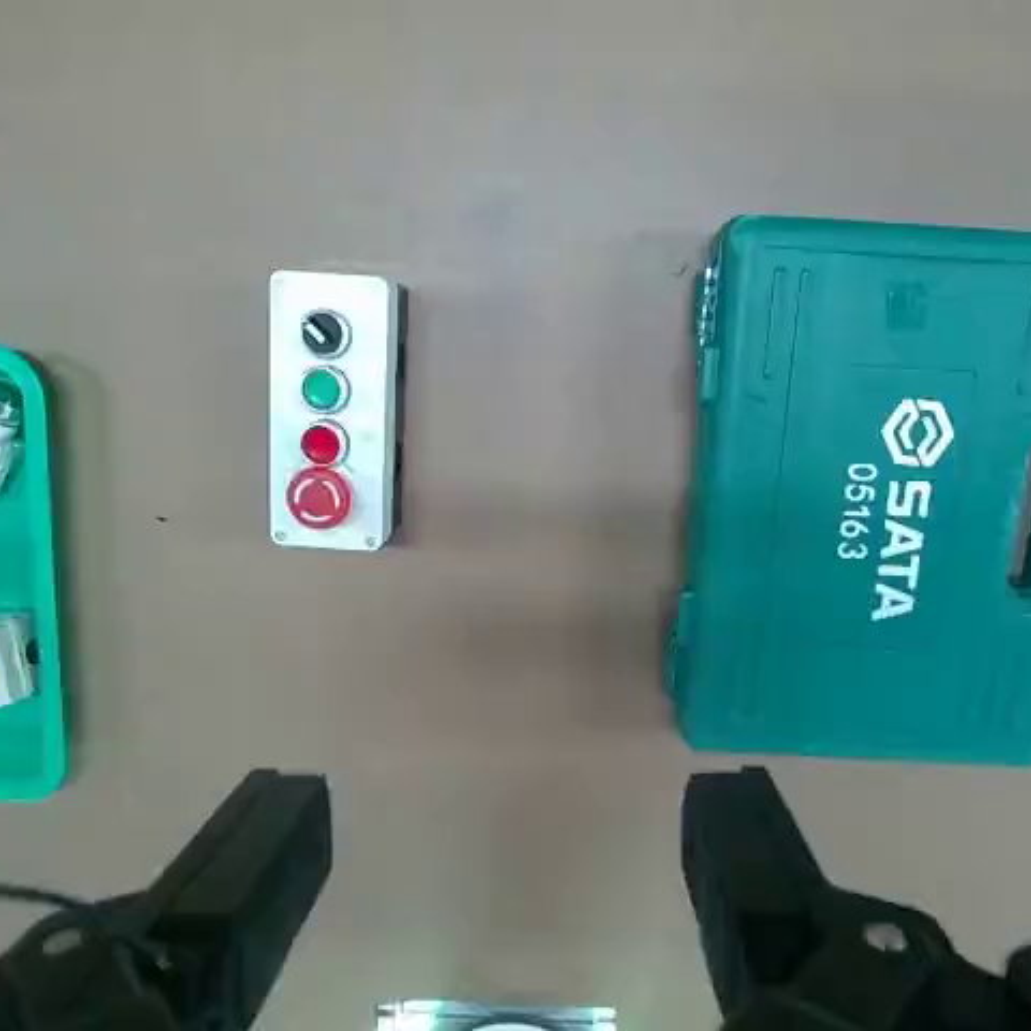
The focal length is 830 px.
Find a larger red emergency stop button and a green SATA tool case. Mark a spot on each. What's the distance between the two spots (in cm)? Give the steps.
Larger red emergency stop button: pixel (316, 492), depth ≈ 50.8 cm
Green SATA tool case: pixel (905, 381), depth ≈ 50.1 cm
Gap in the image plane ≈ 36.4 cm
Depth gap = 50.8 − 50.1 = 0.7 cm
Distance = √(gap in the image plane² + depth gap²) = √(36.4² + 0.7²) = 36.4 cm
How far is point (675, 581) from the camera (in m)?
0.602
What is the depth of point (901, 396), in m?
0.503
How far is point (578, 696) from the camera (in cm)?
62.3
